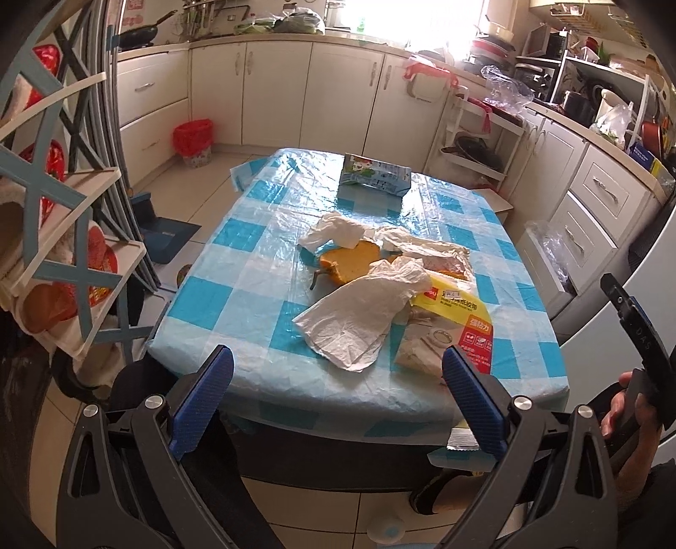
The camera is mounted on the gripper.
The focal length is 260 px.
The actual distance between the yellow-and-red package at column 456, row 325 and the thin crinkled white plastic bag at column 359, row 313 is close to 10 centimeters.
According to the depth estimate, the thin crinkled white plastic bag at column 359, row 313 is 25 centimeters from the camera.
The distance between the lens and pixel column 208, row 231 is 94 centimeters.
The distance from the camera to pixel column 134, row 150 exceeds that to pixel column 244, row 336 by 65 centimeters.
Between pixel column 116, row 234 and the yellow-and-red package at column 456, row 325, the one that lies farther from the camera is pixel column 116, row 234.
